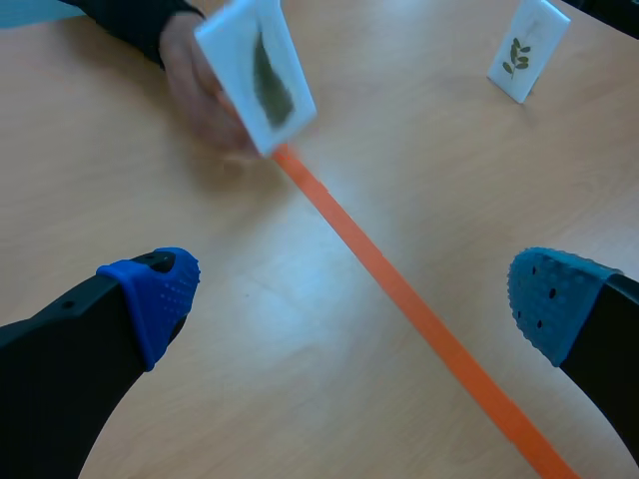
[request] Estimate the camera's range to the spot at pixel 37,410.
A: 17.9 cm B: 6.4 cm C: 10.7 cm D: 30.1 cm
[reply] B
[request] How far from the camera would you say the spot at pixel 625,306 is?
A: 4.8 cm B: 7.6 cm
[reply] B
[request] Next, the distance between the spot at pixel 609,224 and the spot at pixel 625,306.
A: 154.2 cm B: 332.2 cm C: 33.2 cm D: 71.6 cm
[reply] C
